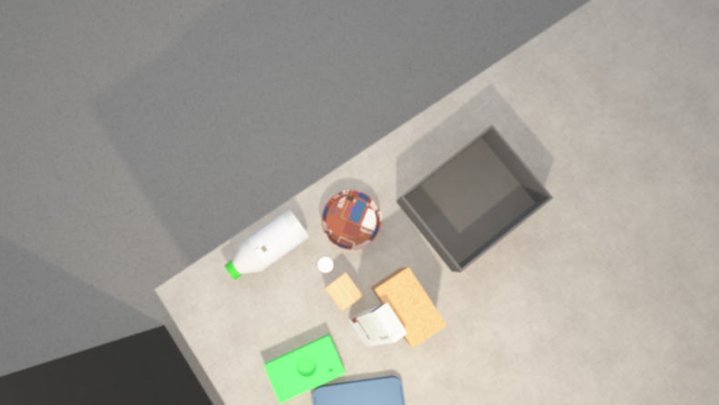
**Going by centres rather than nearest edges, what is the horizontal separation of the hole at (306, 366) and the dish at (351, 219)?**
24 centimeters

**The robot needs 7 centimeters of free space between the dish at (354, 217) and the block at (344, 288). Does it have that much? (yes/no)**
No

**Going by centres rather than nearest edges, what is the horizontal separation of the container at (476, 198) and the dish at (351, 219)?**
20 centimeters

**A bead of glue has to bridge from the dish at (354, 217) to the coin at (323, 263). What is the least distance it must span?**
3 centimeters

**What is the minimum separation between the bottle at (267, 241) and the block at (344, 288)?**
8 centimeters

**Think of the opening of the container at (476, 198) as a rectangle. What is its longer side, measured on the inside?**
18 centimeters

